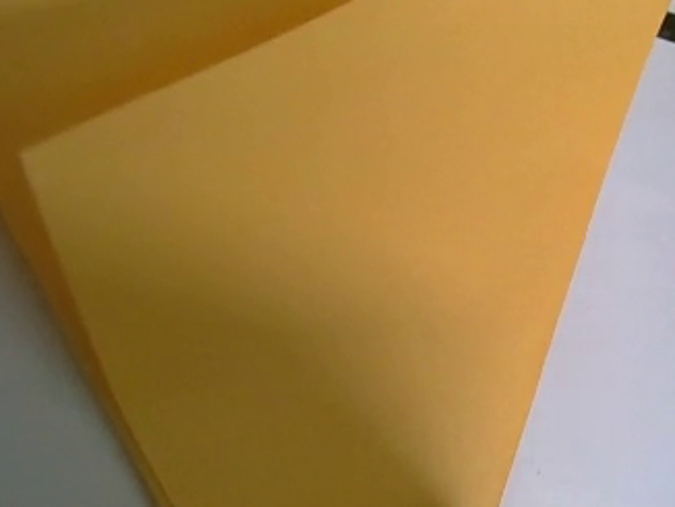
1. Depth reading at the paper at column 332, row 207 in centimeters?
8.0 cm
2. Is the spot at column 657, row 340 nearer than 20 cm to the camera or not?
Yes
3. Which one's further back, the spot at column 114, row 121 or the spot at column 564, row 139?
The spot at column 564, row 139
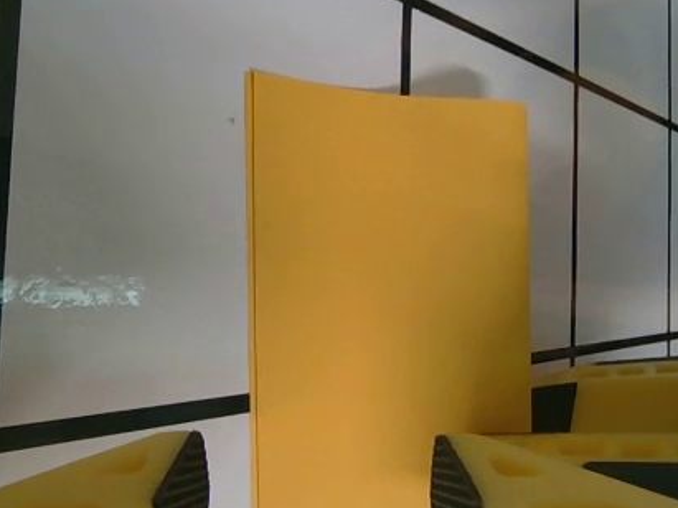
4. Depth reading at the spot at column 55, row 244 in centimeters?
10.6 cm
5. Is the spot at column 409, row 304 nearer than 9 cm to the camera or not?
No
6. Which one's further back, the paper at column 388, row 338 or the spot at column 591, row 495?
The paper at column 388, row 338
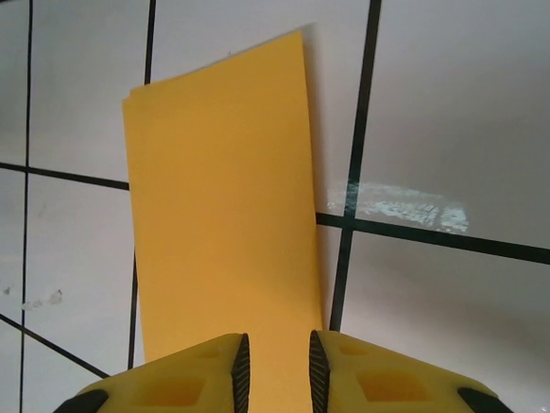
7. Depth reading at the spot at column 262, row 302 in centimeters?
14.0 cm
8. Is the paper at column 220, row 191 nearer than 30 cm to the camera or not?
Yes
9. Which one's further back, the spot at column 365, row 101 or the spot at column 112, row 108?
The spot at column 112, row 108
